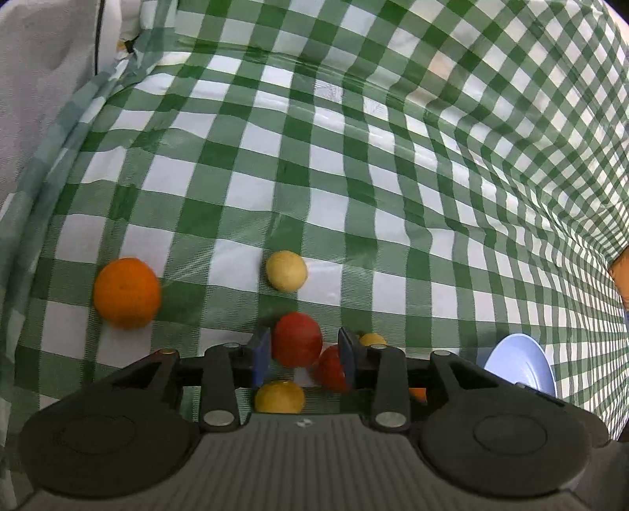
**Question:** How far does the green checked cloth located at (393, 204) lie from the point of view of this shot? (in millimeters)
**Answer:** 256

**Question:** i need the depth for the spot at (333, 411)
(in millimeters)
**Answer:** 172

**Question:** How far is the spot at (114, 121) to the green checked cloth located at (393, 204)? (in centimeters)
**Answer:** 26.0

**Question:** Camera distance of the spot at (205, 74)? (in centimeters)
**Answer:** 24.0

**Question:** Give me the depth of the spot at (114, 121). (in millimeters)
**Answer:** 185

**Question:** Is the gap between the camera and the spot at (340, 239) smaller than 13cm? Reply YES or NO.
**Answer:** NO.

